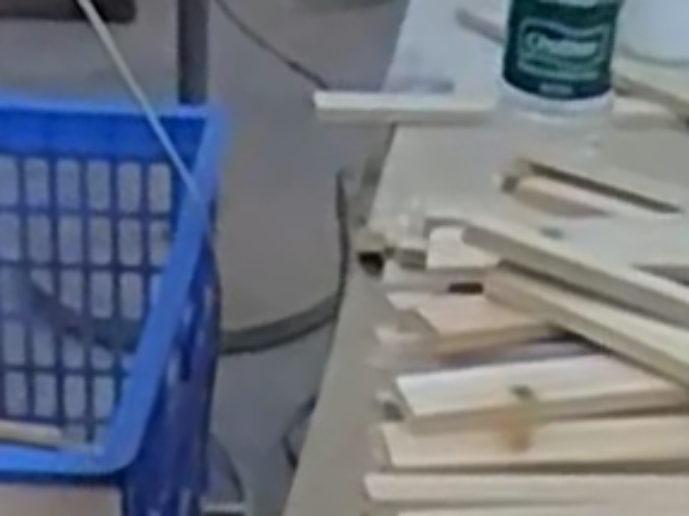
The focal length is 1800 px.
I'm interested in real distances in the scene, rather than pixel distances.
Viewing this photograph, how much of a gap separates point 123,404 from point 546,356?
1.195m

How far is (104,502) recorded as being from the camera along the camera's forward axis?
1.239 metres

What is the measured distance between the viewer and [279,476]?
80.33 inches

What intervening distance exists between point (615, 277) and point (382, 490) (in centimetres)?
13.6

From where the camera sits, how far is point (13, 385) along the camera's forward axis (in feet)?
6.244

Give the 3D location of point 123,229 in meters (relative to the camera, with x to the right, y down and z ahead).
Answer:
(-0.221, -0.029, 1.828)

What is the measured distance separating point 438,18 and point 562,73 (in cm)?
35.3

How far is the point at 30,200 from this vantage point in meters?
1.819

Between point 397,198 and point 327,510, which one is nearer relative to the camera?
point 327,510

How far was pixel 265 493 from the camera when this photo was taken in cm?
203.5

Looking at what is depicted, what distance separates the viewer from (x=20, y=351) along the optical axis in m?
1.891

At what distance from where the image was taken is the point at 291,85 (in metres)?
2.179

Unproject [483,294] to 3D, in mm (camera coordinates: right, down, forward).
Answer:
(57, 15, 738)

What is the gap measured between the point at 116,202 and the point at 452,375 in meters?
1.153

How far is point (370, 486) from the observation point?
0.659 m

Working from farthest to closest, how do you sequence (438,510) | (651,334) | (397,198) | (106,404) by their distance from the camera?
(106,404), (397,198), (651,334), (438,510)

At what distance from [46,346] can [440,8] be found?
75.7 cm

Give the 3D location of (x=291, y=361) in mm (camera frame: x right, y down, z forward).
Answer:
(-60, 118, 2078)

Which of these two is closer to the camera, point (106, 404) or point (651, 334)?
point (651, 334)

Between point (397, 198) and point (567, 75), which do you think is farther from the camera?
point (397, 198)

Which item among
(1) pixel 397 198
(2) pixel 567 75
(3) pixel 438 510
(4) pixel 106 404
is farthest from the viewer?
(4) pixel 106 404

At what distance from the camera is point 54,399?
1.901m

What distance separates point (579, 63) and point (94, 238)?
3.213 feet
